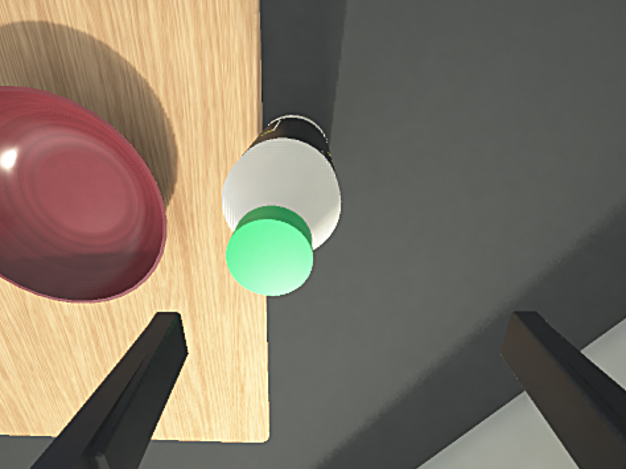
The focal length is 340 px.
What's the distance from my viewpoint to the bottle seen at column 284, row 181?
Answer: 137mm
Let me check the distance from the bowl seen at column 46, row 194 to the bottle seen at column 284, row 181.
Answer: 262mm
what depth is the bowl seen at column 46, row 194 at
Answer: 285mm
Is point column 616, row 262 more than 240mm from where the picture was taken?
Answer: yes
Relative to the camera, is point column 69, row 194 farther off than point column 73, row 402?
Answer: no
